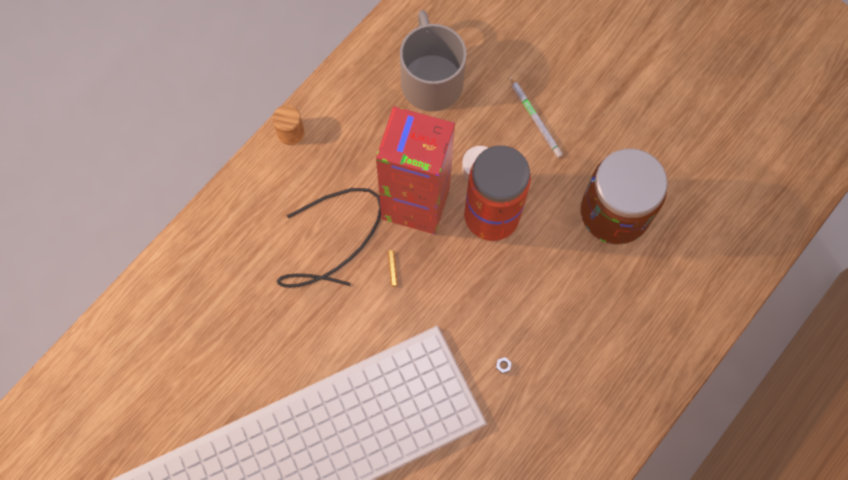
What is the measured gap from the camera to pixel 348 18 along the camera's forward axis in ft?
7.021

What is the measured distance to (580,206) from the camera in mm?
1290

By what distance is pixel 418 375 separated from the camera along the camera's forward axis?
3.992 ft

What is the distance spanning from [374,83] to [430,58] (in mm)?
80

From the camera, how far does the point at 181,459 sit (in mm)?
1185

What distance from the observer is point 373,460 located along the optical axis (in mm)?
1184

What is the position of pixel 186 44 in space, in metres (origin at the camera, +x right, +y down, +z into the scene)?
(-0.483, -0.398, 2.119)

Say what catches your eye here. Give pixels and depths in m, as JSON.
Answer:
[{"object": "cylinder", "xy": [288, 124], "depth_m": 1.275}, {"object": "pencil", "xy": [536, 119], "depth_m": 1.324}]

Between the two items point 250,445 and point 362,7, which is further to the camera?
point 362,7

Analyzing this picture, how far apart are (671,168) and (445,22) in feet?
1.150

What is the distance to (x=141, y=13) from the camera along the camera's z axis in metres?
2.140

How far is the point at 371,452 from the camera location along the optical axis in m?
1.186

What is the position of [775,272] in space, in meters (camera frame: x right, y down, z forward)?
(0.429, 0.040, 1.272)

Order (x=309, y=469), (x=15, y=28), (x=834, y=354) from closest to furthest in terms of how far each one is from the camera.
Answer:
(x=309, y=469), (x=834, y=354), (x=15, y=28)

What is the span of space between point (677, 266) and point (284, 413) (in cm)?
50.5

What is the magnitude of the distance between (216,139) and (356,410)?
99.9 centimetres

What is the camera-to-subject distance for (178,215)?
129.0 centimetres
